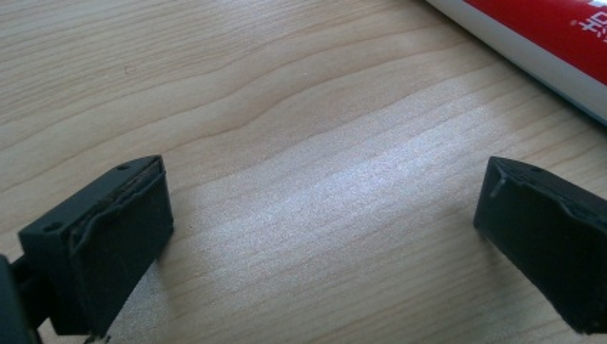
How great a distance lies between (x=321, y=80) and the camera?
118 mm

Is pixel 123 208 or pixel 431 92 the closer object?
pixel 123 208

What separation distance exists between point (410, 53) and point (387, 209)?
0.217ft

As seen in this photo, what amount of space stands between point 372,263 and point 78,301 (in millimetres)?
72

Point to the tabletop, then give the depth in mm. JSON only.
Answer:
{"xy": [287, 108], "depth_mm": 113}

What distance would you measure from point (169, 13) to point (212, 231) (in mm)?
96

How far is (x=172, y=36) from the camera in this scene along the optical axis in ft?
0.41

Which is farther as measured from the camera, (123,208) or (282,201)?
(282,201)

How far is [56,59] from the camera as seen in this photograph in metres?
0.12

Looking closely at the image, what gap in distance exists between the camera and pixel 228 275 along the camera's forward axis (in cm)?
9.1

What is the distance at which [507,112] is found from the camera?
11.4 cm

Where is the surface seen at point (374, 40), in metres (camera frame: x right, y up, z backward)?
(0.029, 0.053, -0.126)

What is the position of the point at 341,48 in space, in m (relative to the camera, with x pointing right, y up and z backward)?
(0.015, 0.050, -0.124)

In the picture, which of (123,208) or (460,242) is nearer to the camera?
(123,208)

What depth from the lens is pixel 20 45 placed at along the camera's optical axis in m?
0.12

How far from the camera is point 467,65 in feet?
0.40

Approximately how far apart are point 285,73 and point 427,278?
86 millimetres

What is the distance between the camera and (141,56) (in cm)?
12.1
